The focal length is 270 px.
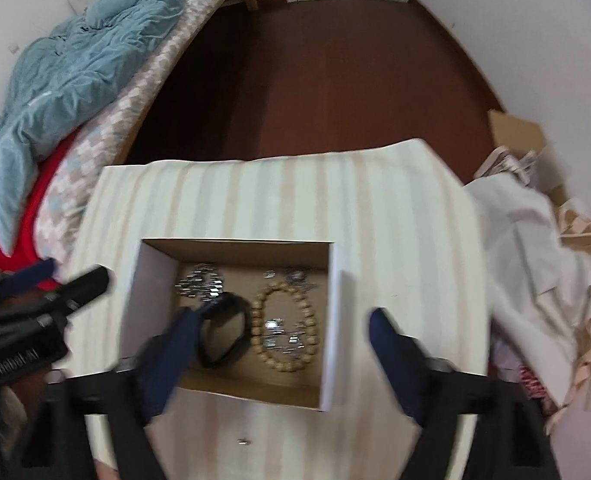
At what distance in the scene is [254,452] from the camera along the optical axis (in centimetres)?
19.7

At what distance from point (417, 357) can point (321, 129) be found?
2.980 feet

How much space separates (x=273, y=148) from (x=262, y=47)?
0.794 meters

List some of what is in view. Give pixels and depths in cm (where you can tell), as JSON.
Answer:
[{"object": "striped tablecloth", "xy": [392, 215], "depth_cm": 26.3}, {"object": "black band", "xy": [225, 333]}, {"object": "silver link bracelet", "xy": [201, 284]}, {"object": "wooden bead bracelet", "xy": [286, 327]}, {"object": "cardboard box", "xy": [236, 391], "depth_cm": 17.8}]

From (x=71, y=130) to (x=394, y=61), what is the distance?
1.290m

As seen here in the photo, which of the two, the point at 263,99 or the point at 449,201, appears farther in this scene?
the point at 263,99

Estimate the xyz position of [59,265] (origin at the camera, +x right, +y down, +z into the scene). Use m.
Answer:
(-0.424, 0.046, 0.337)

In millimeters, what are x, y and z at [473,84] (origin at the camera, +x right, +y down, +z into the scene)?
(864, -735, 895)

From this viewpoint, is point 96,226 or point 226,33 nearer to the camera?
point 96,226

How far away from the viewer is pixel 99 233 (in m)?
0.319

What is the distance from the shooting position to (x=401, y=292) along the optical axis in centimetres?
23.5

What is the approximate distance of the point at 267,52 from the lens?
113.5 centimetres

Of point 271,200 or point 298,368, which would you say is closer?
point 298,368

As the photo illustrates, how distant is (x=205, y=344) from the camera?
0.240 metres

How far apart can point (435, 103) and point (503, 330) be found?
871 millimetres

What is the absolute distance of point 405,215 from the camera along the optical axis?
261 millimetres

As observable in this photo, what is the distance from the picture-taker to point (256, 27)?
129.1 centimetres

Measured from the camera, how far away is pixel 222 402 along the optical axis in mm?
220
